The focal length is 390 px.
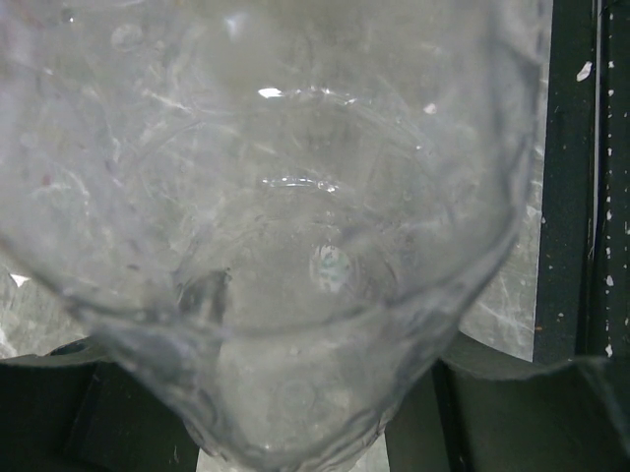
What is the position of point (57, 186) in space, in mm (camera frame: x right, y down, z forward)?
(-246, -50, 366)

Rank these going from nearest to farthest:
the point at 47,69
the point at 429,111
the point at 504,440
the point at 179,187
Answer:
1. the point at 504,440
2. the point at 429,111
3. the point at 179,187
4. the point at 47,69

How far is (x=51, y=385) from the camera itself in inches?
2.12

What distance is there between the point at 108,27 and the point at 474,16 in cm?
37.0

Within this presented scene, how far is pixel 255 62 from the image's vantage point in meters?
0.34

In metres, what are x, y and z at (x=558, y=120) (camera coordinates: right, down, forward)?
(0.161, -0.078, 0.250)

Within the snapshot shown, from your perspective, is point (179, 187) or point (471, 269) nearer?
point (471, 269)

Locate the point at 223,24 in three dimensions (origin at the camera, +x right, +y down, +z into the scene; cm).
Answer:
(-8.5, -20.4, 36.3)

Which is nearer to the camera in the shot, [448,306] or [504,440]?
[504,440]

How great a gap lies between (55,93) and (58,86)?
1.0 cm

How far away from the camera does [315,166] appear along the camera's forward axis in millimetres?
291

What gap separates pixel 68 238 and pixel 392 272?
0.29m

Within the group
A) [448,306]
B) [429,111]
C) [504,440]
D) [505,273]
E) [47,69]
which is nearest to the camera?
[504,440]

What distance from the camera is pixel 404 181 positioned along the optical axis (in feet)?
0.88

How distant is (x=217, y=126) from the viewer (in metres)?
0.33

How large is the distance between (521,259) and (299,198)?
153mm

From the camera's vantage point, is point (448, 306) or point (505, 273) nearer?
point (505, 273)

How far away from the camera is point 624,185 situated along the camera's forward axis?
226 millimetres

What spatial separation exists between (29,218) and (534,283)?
426 mm

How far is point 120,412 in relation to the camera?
0.07 meters

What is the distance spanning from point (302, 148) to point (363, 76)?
75 millimetres

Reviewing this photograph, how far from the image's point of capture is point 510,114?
259 millimetres

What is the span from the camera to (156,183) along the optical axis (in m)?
0.33
